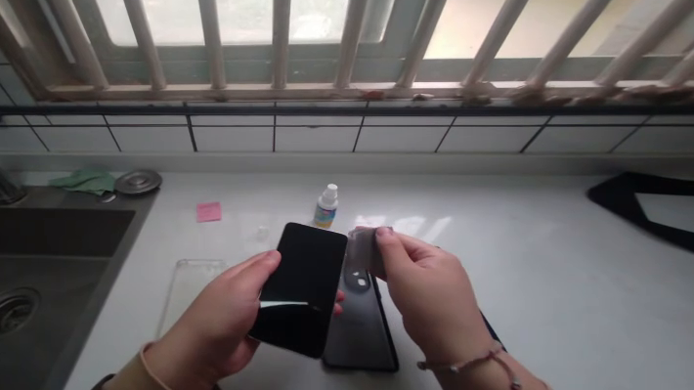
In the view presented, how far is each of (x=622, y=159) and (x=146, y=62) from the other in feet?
2.77

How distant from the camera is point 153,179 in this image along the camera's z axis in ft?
1.73

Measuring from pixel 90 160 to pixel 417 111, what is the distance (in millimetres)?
613

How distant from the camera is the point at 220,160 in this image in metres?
0.56

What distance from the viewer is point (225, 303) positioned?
0.27 m

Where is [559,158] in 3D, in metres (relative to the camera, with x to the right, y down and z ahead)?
(0.363, -0.097, 0.701)

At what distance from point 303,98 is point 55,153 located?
498 mm

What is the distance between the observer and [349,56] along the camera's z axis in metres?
0.46

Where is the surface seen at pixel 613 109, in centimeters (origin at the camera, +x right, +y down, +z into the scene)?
(40.2, -18.8, 62.2)

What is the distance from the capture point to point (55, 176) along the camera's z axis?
0.47 m

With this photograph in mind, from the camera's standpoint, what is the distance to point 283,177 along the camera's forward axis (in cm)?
60.2

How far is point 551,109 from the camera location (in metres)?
0.60

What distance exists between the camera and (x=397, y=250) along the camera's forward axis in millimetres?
364

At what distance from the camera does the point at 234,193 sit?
21.40 inches

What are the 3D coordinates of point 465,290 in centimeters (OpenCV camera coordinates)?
(9.7, 11.0, 35.3)
